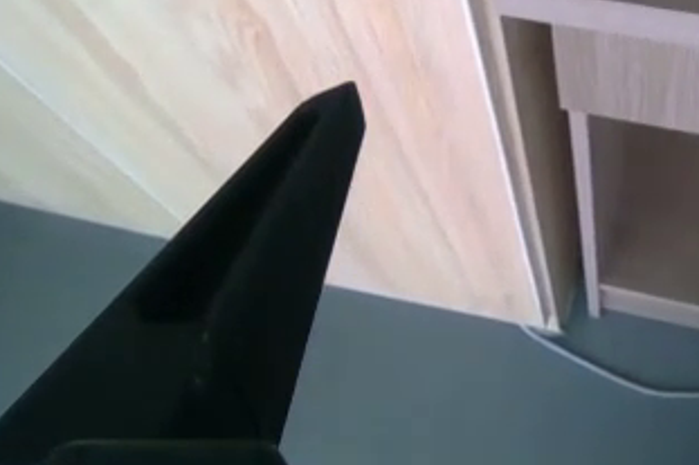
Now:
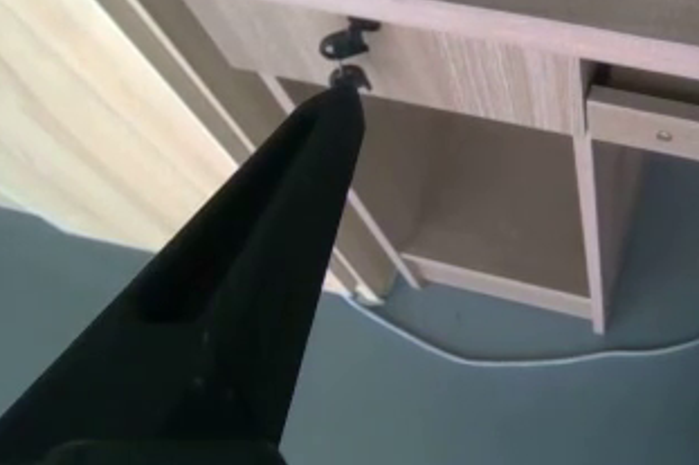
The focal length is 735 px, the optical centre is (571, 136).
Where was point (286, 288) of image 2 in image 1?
on the gripper
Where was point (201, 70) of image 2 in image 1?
[523, 113]
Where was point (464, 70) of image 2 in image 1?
out of view
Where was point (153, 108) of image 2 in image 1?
[455, 152]
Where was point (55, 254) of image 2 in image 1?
hidden
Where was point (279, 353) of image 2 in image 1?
on the gripper
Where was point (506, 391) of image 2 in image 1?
out of view
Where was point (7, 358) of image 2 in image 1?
hidden
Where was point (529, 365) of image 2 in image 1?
out of view
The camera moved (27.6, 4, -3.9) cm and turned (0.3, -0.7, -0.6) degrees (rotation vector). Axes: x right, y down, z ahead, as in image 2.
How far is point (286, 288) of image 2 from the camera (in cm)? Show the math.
In image 1: it moves with the camera, so can't triangulate
Depth ≈ 9.7 cm
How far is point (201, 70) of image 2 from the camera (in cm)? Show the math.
In image 1: (523, 113)
Lens distortion: small
With the camera's turn undone = (523, 113) rotated by (-0.3, 0.7, 0.6) degrees = (532, 116)
Shift in x = 532 − 201 = 331 px
Pixels from centre = 532 − 571 = -39 px
Depth = (focal length × move right − pixels from centre × move ahead) / shift = (735 × 27.6 − (-39) × (-3.9)) / 331 = (20286 − 152.1) / 331 = 20133.9 / 331 = 60.8 cm
